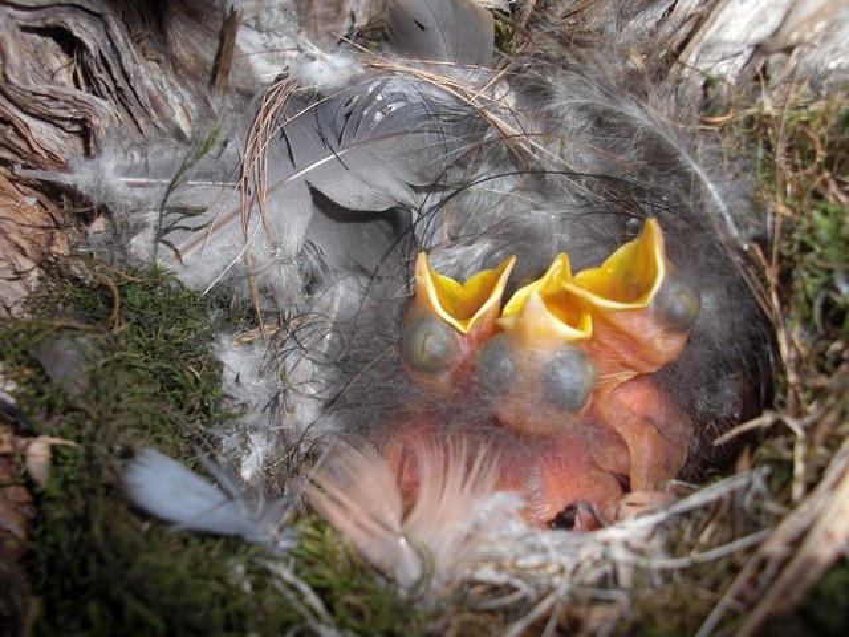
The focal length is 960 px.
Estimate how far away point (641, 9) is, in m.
0.204
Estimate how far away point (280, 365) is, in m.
0.206
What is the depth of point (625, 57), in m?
0.197
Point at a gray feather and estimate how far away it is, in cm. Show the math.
Pixel: (198, 499)
Opposite edges: (125, 473), (276, 530)
Span in the image = √((276 - 125)² + (530 - 473)²) = 161 px
Real span ≈ 2.6 cm
Distance from the camera = focal length · real span / span in the image = 960 · 2.6 / 161 = 15.5 cm
